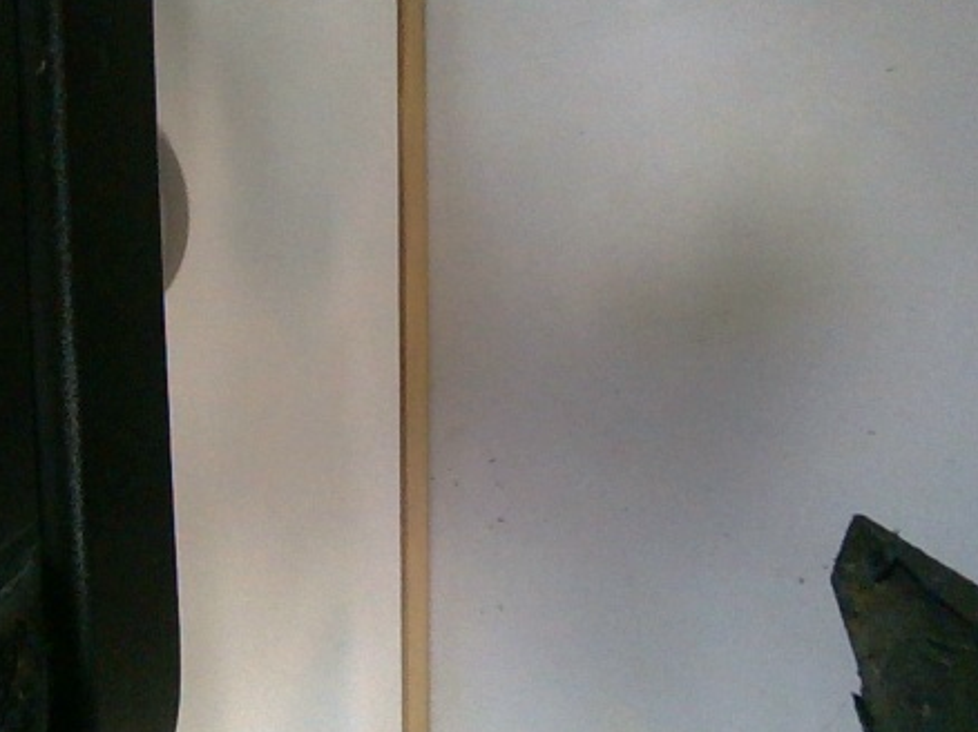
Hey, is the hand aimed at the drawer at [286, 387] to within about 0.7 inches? No
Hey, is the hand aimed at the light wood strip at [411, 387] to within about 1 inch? No
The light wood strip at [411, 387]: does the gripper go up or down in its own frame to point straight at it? Down
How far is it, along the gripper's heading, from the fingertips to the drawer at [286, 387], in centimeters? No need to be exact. ~9 centimeters
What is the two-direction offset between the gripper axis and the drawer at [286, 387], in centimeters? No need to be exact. Left 3 centimeters, down 3 centimeters
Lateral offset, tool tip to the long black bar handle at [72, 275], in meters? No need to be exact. Left 0.04 meters
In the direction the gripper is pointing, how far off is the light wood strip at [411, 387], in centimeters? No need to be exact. ~13 centimeters
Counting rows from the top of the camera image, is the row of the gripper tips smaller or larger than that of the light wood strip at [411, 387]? Larger
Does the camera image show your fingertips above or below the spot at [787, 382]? Below
